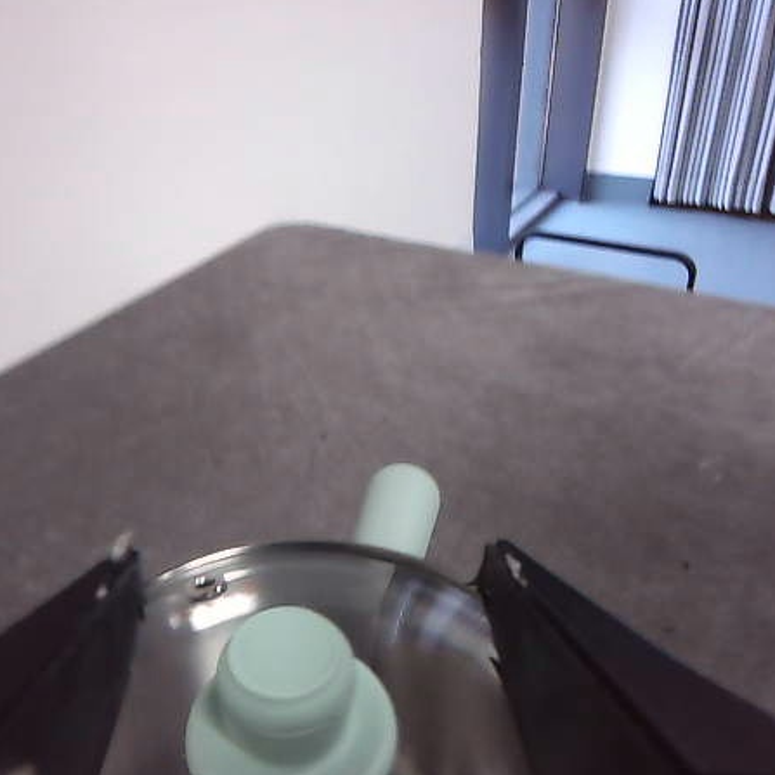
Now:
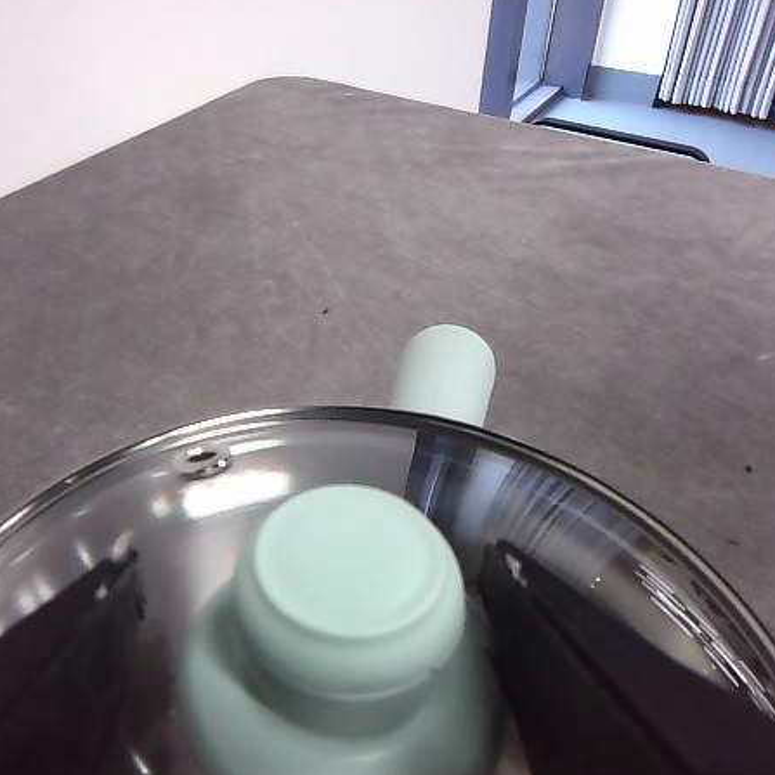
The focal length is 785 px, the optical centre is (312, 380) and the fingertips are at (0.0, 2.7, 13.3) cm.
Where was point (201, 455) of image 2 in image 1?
[205, 583]
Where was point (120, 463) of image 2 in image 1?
[148, 590]
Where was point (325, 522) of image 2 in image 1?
[270, 631]
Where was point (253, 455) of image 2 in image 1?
[241, 580]
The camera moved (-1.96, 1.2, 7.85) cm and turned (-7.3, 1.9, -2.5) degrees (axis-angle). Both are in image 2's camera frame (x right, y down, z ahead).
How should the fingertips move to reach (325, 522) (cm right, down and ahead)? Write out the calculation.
In image 1: (270, 631)
Lens distortion: small
Without the rotation = (270, 631) rotated by (7.3, -1.9, 2.5) degrees = (237, 522)
Parallax in x = 237 − 325 = -88 px
Pixels from centre = 237 − 312 = -75 px
Depth = (focal length × move right − pixels from centre × move ahead) / parallax = (785 × (-1.96) − (-75) × 7.85) / (-88) = (-1538.6 − (-588.75)) / (-88) = -949.85 / (-88) = 10.8 cm
Right of the camera = (x − centre x) × depth / focal length = (325 − 312) × 10.8 / 785 = 0.2 cm
Down from the camera = (y − centre y) × depth / focal length = (522 − 380) × 10.8 / 785 = 2.0 cm
Offset = (right, down, depth) − fingertips = (0.2, 2.0, 10.8) − (0.0, 2.7, 13.3) = (0.2, -0.7, -2.5) cm
Between the fingers? maybe
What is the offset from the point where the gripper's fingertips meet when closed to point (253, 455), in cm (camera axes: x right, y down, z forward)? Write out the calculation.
In image 1: (241, 580)
Lens distortion: small
Without the rotation = (241, 580) rotated by (7.3, -1.9, 2.5) degrees = (210, 473)
Parallax in x = 210 − 253 = -43 px
Pixels from centre = 210 − 312 = -102 px
Depth = (focal length × move right − pixels from centre × move ahead) / parallax = (785 × (-1.96) − (-102) × 7.85) / (-43) = (-1538.6 − (-800.7)) / (-43) = -737.9 / (-43) = 17.2 cm
Right of the camera = (x − centre x) × depth / focal length = (253 − 312) × 17.2 / 785 = -1.3 cm
Down from the camera = (y − centre y) × depth / focal length = (455 − 380) × 17.2 / 785 = 1.6 cm
Offset = (right, down, depth) − fingertips = (-1.3, 1.6, 17.2) − (0.0, 2.7, 13.3) = (-1.3, -1.1, 3.9) cm
Between the fingers? no
